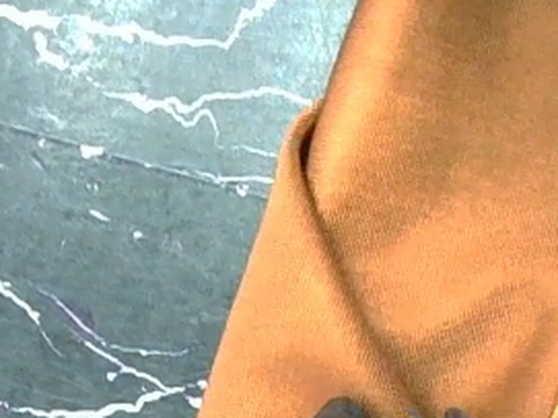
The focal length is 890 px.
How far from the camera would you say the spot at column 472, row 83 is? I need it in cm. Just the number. 15.8
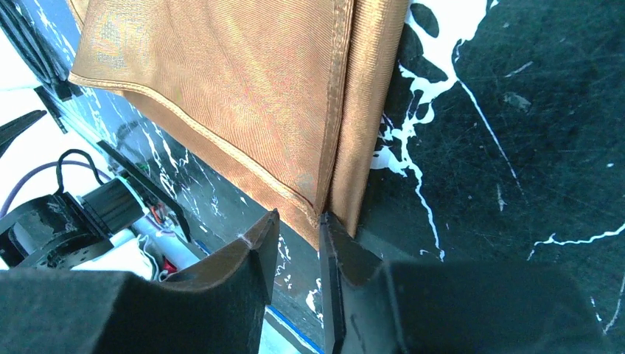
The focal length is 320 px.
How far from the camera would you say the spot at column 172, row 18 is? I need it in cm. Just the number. 14.9
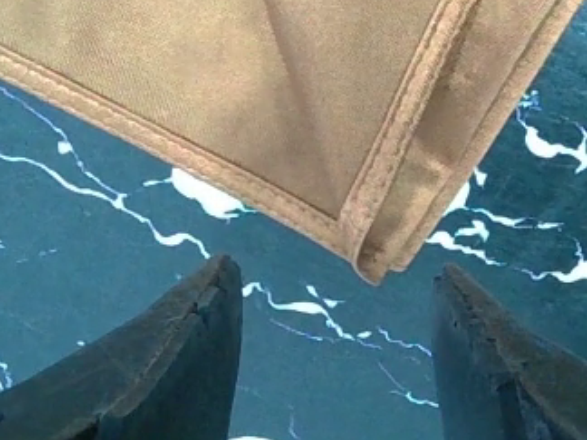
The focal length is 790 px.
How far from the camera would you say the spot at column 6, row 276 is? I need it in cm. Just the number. 22.5
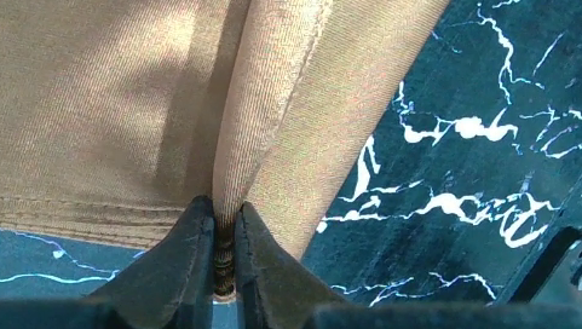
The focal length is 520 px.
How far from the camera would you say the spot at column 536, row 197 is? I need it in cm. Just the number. 24.8
